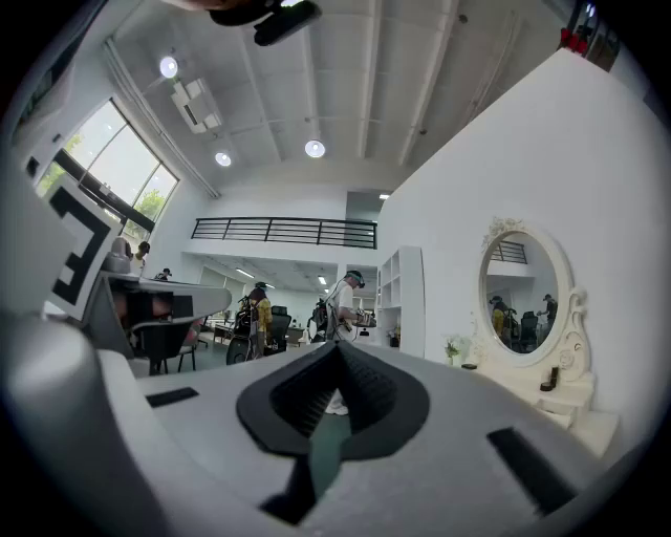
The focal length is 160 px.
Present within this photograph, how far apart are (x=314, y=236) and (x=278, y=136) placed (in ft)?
10.81

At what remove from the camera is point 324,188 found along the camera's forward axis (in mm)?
4667

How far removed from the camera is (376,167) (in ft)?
15.24

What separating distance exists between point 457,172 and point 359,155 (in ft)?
14.95

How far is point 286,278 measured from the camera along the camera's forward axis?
218.30 inches

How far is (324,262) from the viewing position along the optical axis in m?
3.85

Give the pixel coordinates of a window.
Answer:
(122, 169)

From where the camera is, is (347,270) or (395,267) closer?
(395,267)

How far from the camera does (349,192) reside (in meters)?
4.81

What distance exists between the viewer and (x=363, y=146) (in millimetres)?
4093

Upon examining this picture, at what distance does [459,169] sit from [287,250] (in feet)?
12.66

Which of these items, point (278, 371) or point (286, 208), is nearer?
point (278, 371)

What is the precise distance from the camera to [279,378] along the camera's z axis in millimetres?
61

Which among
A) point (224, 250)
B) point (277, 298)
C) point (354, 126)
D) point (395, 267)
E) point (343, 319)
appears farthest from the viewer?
point (277, 298)

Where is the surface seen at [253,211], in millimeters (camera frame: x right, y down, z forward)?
(-2645, -1661, 4473)

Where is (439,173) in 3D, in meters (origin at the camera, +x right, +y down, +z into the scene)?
(0.959, -0.851, 1.207)

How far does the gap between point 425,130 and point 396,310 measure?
4.54 m

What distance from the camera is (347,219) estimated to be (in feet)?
14.33
